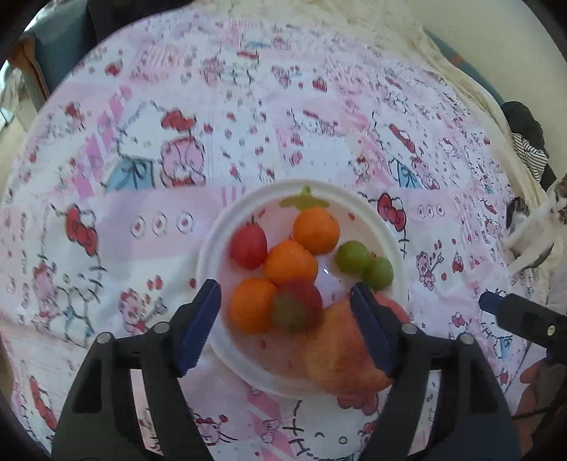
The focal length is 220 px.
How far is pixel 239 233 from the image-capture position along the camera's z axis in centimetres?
17.0

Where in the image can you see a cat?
(532,227)

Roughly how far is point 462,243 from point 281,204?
0.908 feet

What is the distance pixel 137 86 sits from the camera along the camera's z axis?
0.629ft

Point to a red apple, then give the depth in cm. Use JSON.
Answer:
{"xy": [340, 355], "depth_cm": 11.1}

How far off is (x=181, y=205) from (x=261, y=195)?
70 millimetres

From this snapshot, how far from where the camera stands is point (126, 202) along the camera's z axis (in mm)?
151

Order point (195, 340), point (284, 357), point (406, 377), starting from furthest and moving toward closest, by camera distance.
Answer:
1. point (284, 357)
2. point (195, 340)
3. point (406, 377)

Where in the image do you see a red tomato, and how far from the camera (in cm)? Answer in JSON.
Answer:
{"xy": [248, 243], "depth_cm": 16.7}

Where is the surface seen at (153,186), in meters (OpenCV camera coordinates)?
(-0.114, -0.036, 0.163)

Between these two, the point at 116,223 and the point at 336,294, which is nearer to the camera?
the point at 116,223

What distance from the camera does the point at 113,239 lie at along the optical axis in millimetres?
143

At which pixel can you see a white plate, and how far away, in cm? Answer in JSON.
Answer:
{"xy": [209, 255], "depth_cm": 15.7}

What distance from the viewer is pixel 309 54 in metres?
0.332

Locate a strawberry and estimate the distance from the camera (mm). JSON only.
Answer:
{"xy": [296, 305], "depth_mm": 124}

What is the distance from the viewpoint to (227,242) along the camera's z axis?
17.0 cm

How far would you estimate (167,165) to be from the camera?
0.169 metres

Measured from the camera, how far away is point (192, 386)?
121mm

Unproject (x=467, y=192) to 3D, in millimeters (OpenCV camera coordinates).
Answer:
(341, -66, 296)

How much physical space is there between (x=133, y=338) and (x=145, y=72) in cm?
32.5

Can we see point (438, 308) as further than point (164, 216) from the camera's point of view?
Yes

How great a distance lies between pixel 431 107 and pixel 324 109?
36.4 cm
